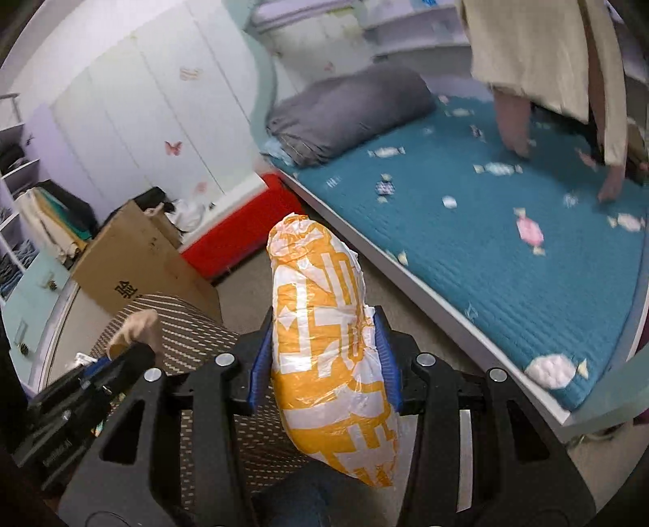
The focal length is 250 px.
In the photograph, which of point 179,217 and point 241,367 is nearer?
point 241,367

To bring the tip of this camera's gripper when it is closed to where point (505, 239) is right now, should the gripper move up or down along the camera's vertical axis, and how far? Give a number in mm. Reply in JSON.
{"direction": "up", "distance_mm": 61}

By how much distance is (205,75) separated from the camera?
1.191 metres

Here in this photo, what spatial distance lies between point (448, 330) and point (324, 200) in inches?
26.38

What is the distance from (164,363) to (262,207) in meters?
1.278

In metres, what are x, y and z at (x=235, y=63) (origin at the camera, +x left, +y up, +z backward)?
(0.598, 1.230, -1.229)

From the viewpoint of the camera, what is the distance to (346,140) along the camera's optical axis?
3.695ft

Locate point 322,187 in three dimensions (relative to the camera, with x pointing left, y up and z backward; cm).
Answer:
(1.6, 26.2, -103.0)

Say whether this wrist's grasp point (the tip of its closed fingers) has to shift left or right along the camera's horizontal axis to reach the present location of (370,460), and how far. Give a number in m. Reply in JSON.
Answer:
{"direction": "right", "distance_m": 0.017}

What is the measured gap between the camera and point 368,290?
1.113 metres

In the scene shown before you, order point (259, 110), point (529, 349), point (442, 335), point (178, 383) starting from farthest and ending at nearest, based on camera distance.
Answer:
point (259, 110) > point (442, 335) > point (529, 349) > point (178, 383)

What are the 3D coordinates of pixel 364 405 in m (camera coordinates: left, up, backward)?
(-0.014, -0.056, -0.077)

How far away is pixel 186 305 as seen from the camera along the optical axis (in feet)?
1.180

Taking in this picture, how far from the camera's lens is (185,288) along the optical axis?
1166 mm

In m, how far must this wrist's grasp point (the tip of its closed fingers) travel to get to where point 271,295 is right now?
1.264

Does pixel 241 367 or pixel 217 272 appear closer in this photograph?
pixel 241 367

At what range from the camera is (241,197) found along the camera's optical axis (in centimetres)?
145.2

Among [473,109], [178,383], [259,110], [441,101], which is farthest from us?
[259,110]

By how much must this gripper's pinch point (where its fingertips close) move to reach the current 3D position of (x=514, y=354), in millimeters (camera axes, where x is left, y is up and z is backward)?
(-342, -156, -201)

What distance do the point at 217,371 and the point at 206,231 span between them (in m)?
1.512

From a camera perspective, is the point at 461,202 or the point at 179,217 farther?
the point at 179,217

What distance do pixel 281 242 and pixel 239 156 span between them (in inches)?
67.77

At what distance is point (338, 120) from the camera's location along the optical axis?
1089 millimetres

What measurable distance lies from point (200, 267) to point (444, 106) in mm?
1838

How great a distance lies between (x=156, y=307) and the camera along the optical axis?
0.375m

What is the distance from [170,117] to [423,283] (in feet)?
5.581

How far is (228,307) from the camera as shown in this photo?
1.406 m
